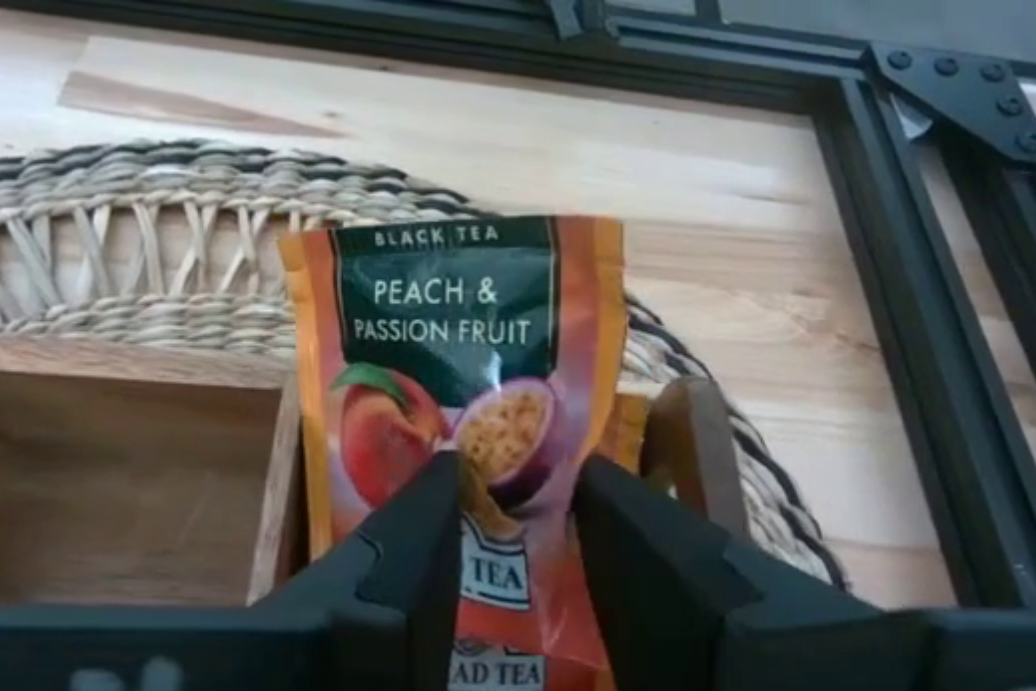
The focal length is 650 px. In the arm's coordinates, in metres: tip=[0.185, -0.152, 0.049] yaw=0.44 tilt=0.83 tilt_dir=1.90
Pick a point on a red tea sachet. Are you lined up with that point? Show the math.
Red tea sachet: pixel (456, 342)
Going straight down, the gripper lands at: (520, 473)
Offset right in the picture: about -0.012 m
Offset up in the picture: about 0.019 m
Picture right, in the arm's axes = (cos(yaw), sin(yaw)) = (cos(0.44), sin(0.44)) = (0.905, 0.426)
Picture up, in the arm's axes = (-sin(yaw), cos(yaw)) = (-0.426, 0.905)
Move = offset right * picture right + offset up * picture up = -0.012 * (0.905, 0.426) + 0.019 * (-0.426, 0.905) = (-0.019, 0.012) m
New position = tip + move = (0.185, -0.152) + (-0.019, 0.012) = (0.166, -0.140) m
Length of the move = sqrt((-0.019)^2 + 0.012^2) = 0.022 m
Lined up (within 0.02 m)? 0.022 >= 0.02, so no
